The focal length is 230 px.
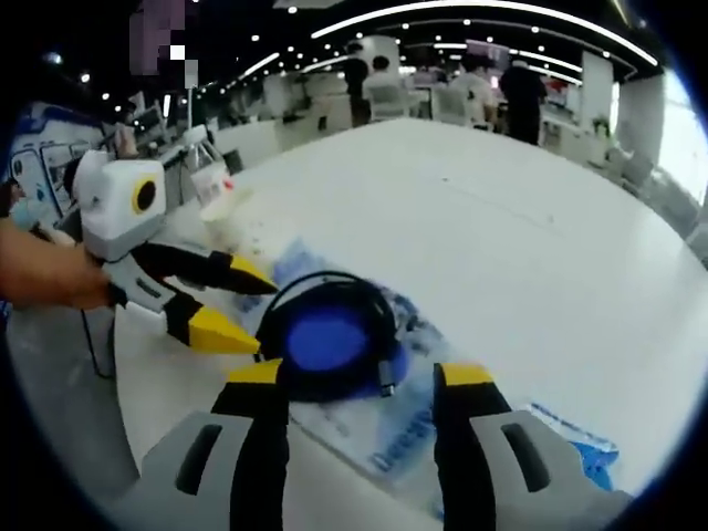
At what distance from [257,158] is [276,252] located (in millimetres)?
1934

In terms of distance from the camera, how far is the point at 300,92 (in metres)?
4.17

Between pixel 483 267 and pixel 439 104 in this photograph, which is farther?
pixel 439 104

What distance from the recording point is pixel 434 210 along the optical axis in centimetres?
31.3

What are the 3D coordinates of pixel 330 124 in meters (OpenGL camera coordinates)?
(-0.597, 2.965, -4.411)

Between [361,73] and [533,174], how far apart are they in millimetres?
3251

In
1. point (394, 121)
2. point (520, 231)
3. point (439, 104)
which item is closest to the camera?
point (520, 231)

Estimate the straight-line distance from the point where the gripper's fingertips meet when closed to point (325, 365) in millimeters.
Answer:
49

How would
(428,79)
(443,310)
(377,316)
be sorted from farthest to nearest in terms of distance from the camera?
1. (428,79)
2. (443,310)
3. (377,316)

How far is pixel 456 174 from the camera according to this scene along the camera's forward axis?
40.6cm

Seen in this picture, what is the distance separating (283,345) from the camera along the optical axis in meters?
0.17

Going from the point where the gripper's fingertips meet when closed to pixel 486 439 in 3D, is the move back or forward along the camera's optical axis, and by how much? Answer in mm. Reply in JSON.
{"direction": "back", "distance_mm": 81}

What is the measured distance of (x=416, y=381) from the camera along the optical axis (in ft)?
0.48

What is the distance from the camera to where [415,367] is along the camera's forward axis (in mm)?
154

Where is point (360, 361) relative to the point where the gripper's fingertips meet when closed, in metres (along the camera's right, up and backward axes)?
(-0.010, -0.013, -0.025)

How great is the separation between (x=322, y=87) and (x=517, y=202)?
5.48 meters

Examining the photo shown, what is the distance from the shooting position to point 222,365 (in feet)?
0.56

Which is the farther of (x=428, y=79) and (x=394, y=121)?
(x=428, y=79)

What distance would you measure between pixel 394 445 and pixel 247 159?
2184mm

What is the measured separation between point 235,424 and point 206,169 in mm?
308

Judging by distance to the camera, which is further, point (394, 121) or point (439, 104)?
point (439, 104)

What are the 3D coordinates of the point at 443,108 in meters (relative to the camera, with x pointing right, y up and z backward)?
(0.980, 1.768, -2.158)

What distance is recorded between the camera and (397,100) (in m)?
2.20

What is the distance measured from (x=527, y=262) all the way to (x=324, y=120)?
545.1 centimetres

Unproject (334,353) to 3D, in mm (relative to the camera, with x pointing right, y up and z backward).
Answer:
(-17, -68, -166)

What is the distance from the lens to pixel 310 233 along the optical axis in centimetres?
30.3

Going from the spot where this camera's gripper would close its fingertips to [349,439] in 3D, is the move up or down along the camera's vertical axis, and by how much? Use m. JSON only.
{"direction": "down", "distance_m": 0.056}
